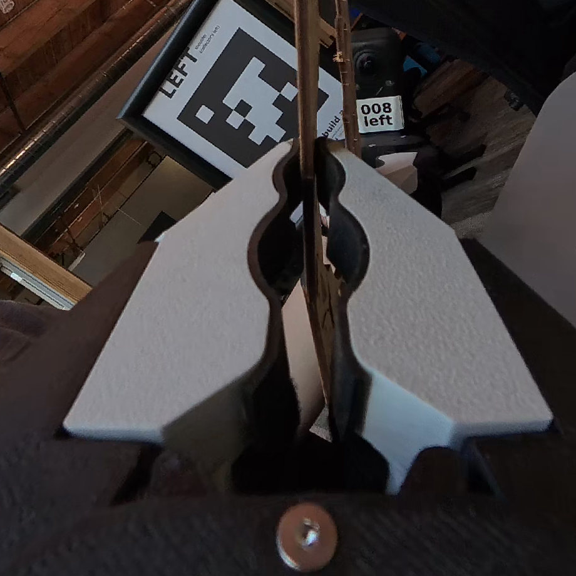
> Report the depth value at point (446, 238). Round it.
Approx. 0.09 m.
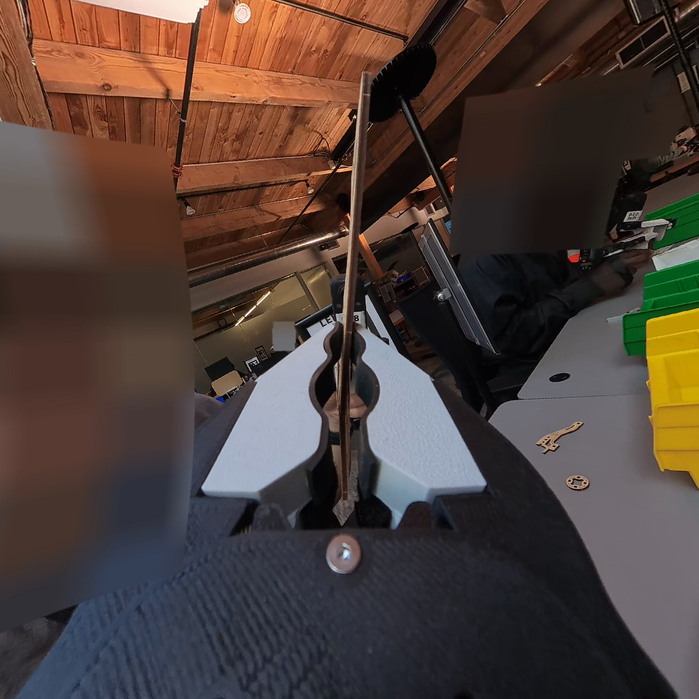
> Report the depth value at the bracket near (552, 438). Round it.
Approx. 0.42 m.
